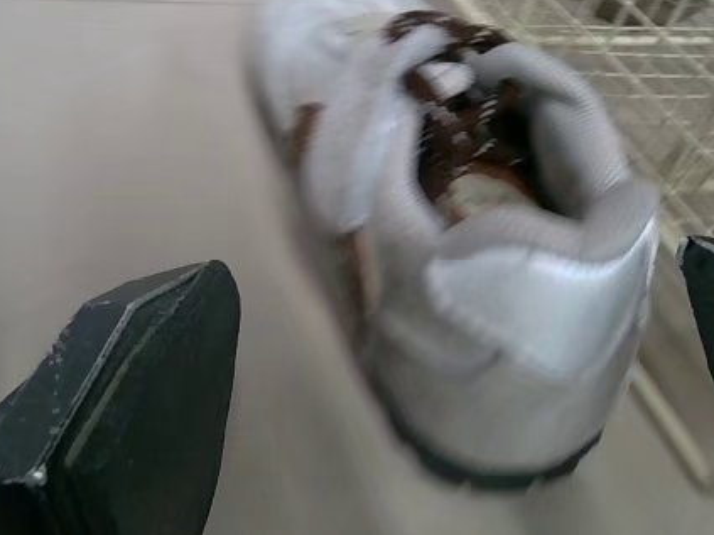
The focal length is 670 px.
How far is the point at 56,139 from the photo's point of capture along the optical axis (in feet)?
0.541

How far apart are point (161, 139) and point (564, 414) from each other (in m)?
0.117

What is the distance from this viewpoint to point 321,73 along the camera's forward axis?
6.76 inches

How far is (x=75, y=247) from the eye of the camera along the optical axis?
0.474 ft

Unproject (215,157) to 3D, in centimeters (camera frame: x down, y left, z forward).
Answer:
(-2.8, 3.6, 17.1)

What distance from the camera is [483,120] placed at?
0.467 feet

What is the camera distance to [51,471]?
0.058 metres

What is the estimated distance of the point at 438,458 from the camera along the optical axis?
129 millimetres

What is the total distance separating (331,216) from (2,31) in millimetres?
120

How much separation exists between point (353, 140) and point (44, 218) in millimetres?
70

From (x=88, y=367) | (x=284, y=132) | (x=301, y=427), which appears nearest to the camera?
(x=88, y=367)

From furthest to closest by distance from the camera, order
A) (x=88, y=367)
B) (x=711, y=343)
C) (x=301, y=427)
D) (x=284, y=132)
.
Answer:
(x=284, y=132) > (x=301, y=427) > (x=711, y=343) > (x=88, y=367)

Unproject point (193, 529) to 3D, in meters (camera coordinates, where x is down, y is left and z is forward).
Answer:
(0.030, 0.019, 0.079)

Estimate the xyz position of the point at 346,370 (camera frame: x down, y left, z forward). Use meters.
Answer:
(0.020, 0.002, 0.134)

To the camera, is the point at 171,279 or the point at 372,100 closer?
the point at 171,279

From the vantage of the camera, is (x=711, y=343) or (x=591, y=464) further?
(x=591, y=464)

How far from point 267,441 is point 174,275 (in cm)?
4.7

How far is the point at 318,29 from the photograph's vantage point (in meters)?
0.186

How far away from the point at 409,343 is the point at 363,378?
0.013 meters

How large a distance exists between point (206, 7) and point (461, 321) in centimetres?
15.4

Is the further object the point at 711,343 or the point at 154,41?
the point at 154,41

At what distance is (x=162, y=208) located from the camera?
15.6 cm

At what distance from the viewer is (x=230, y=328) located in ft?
0.314
